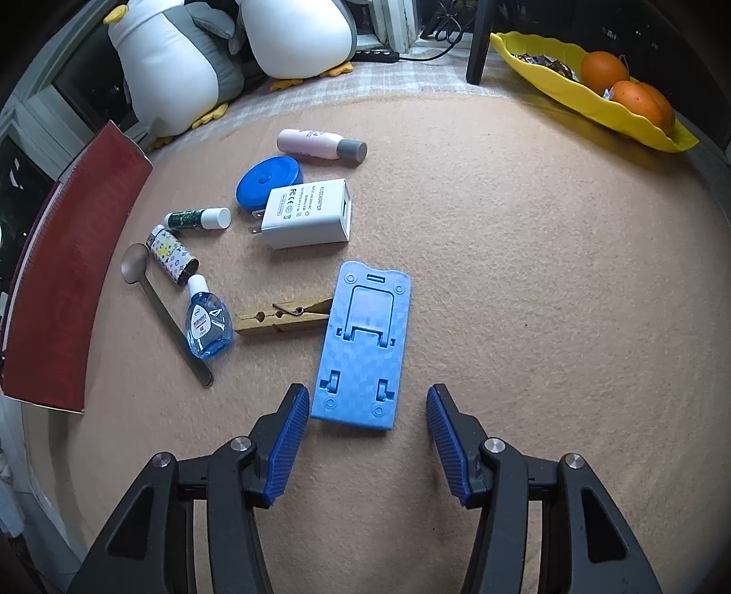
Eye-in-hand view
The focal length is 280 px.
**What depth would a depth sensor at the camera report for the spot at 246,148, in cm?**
21.5 centimetres

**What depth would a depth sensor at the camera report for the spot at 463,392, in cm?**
12.5 centimetres

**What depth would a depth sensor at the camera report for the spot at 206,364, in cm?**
15.1 centimetres

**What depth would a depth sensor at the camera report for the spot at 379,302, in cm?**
13.4 centimetres

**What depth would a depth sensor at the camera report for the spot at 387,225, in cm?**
15.9 centimetres

